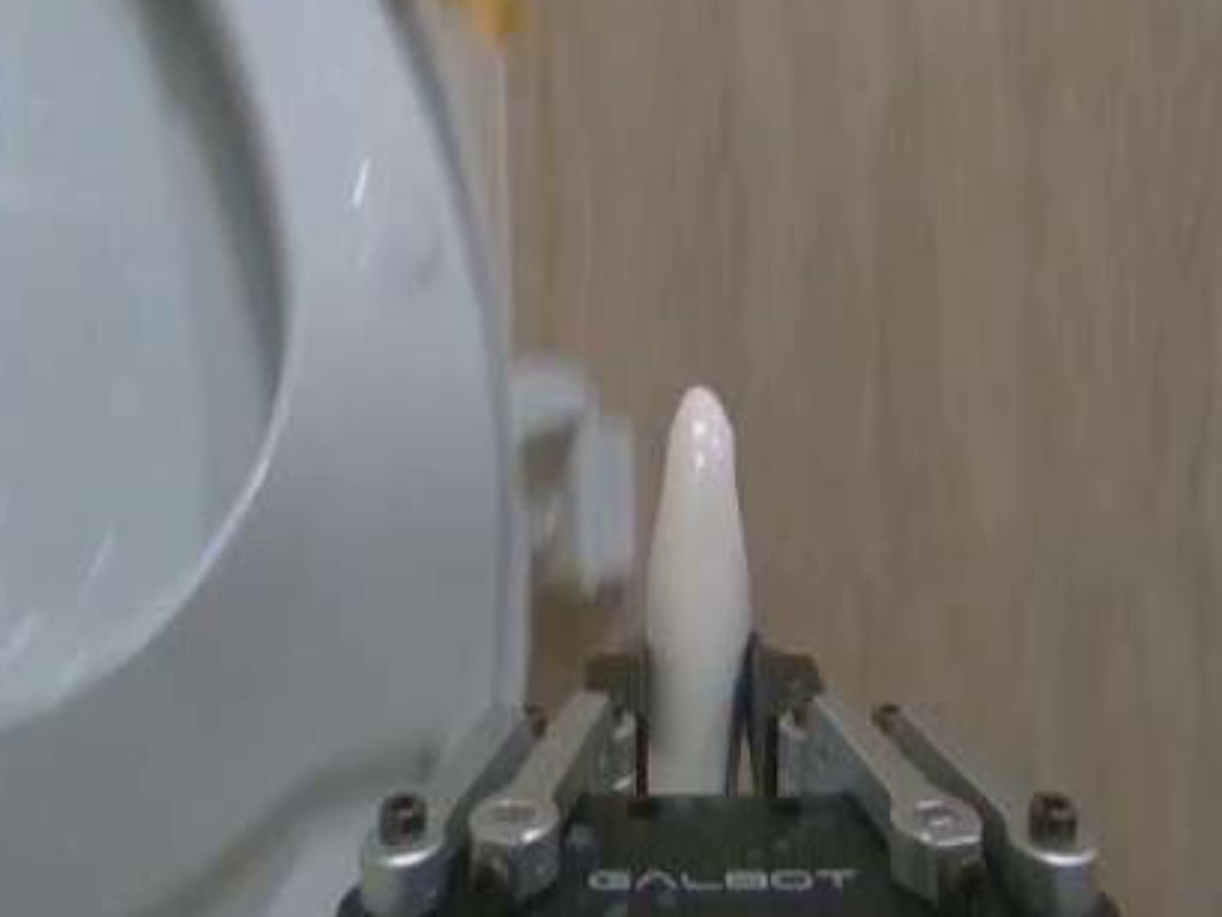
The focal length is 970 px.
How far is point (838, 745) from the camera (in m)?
0.154
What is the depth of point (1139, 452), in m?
0.507
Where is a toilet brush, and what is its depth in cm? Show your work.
Pixel: (694, 563)
Edge pixels: (646, 591), (748, 591)
Span in pixels = 748 - 646 = 102 px
True span ≈ 2.1 cm
Distance = focal length × true span / span in pixels = 970 × 2.1 / 102 = 20.0 cm
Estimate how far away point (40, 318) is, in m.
0.364
